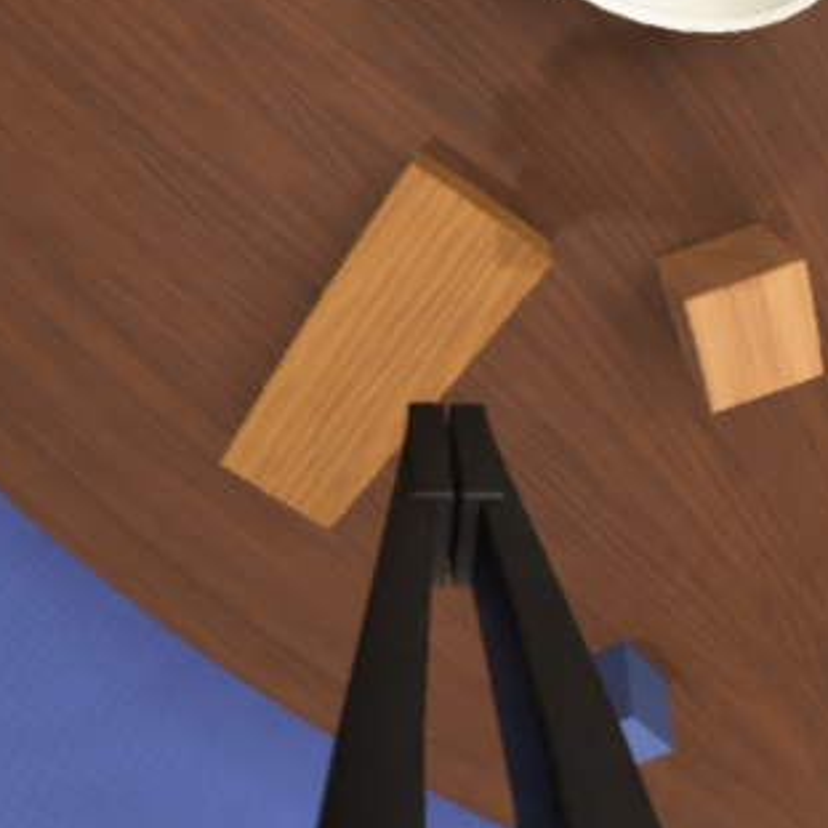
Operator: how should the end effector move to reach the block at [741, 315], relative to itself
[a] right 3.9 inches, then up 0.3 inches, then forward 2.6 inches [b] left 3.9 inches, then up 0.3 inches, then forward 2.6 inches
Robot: [a] right 3.9 inches, then up 0.3 inches, then forward 2.6 inches
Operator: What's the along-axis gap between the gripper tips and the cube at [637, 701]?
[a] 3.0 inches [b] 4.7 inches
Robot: [a] 3.0 inches
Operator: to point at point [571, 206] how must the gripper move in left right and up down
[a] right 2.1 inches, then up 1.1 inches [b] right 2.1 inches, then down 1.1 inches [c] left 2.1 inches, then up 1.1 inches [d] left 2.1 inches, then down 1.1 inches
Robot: [a] right 2.1 inches, then up 1.1 inches
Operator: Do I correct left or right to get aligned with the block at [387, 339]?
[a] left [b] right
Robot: [a] left
